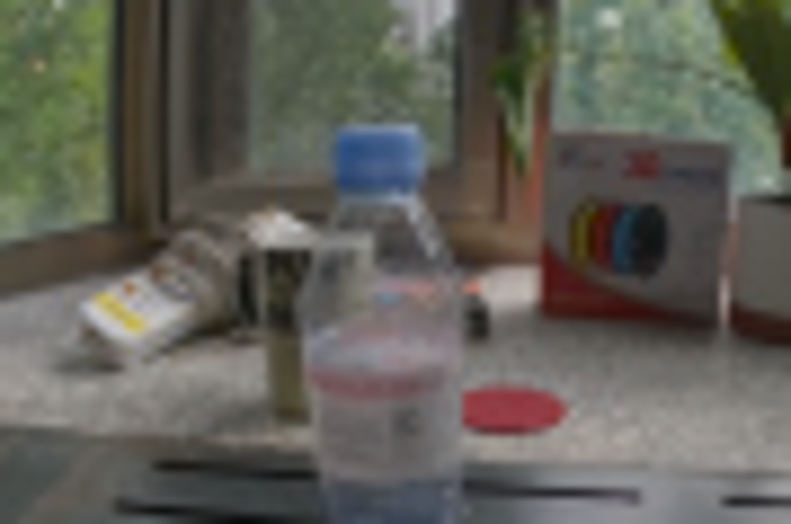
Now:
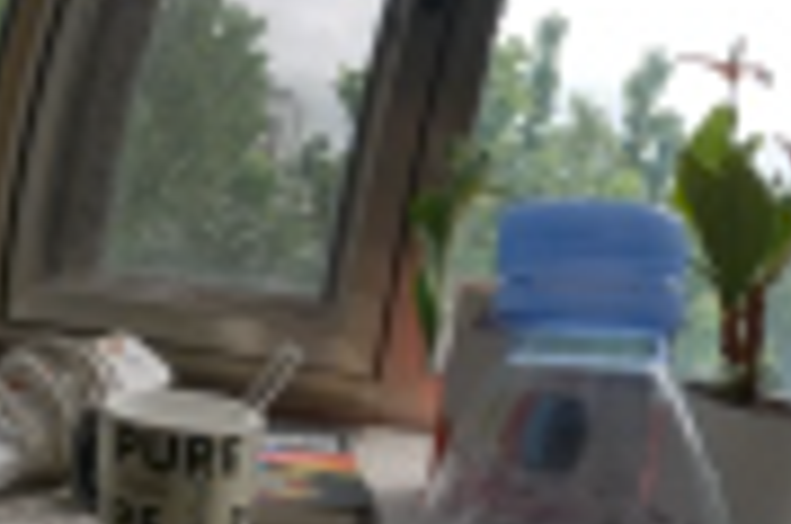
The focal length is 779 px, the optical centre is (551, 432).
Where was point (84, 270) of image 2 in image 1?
[233, 170]
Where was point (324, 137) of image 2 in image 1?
[426, 27]
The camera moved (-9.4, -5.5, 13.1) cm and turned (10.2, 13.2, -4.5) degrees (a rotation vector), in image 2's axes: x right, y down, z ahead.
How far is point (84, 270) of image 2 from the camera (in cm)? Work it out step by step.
Same point in image 1: (233, 170)
Lens distortion: too large to triangulate
Estimated depth ≈ 90.8 cm
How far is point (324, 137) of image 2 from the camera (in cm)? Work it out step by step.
Same point in image 1: (426, 27)
Lens distortion: too large to triangulate
Estimated depth ≈ 93.7 cm
